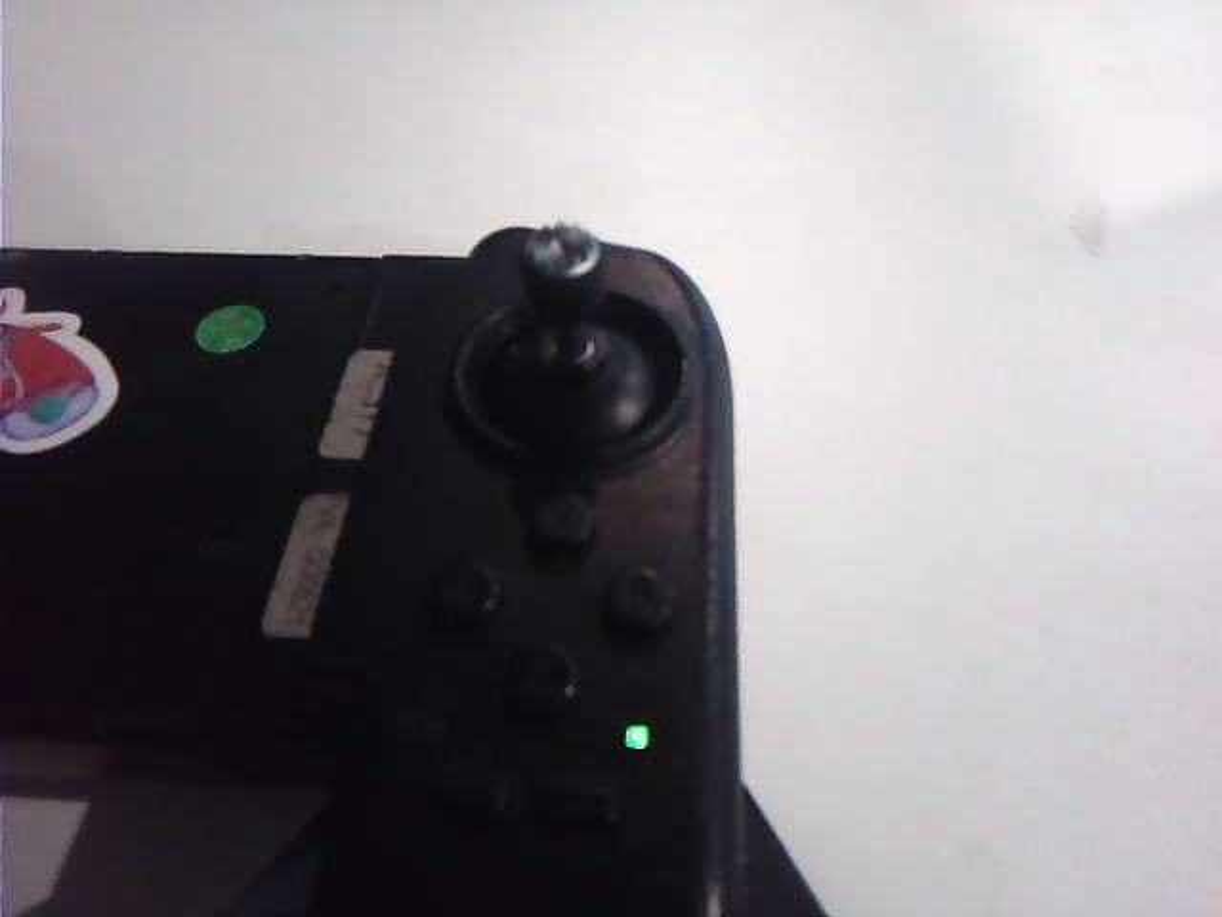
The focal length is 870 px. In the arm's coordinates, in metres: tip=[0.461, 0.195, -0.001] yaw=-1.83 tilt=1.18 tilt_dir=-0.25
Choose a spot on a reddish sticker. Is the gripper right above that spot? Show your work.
Reddish sticker: at (58, 381)
Where the gripper would land: (541, 793)
Error right in the picture ≈ -0.074 m
Error up in the picture ≈ 0.055 m
Picture right, in the arm's axes = (cos(yaw), sin(yaw)) = (cos(-1.83), sin(-1.83)) = (-0.256, -0.967)
Picture up, in the arm's axes = (-sin(yaw), cos(yaw)) = (0.967, -0.256)
Move = error right · picture right + error up · picture up = -0.074 · (-0.256, -0.967) + 0.055 · (0.967, -0.256) = (0.072, 0.057) m
Goal = tip + move = (0.461, 0.195) + (0.072, 0.057) = (0.533, 0.252) m
Length of the move = √(0.072² + 0.057²) = 0.092 m
Lined up (within 0.02 m)? 0.092 ≥ 0.02, so no
